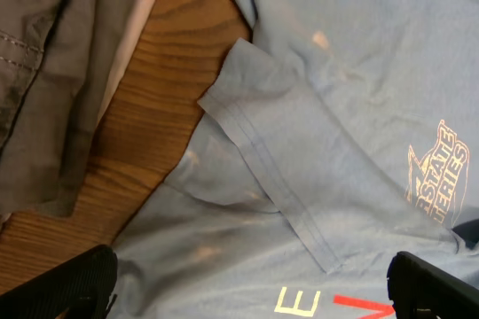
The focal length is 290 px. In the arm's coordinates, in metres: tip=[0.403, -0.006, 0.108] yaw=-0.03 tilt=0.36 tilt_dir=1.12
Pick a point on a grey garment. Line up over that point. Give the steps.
Grey garment: pixel (29, 172)
Where the gripper would land: (229, 186)
Offset right in the image ~ -0.095 m
Offset up in the image ~ 0.023 m
Image right, in the arm's axes = (cos(yaw), sin(yaw)) = (cos(-0.03), sin(-0.03)) = (1.000, -0.030)
Image up, in the arm's axes = (-sin(yaw), cos(yaw)) = (0.030, 1.000)
Move = offset right * image right + offset up * image up = -0.095 * (1.000, -0.030) + 0.023 * (0.030, 1.000) = (-0.094, 0.026) m
Goal = tip + move = (0.403, -0.006) + (-0.094, 0.026) = (0.309, 0.020) m
Distance to move = sqrt((-0.094)**2 + 0.026**2) = 0.098 m
Lined up before the move (within 0.02 m)? 0.098 >= 0.02, so no
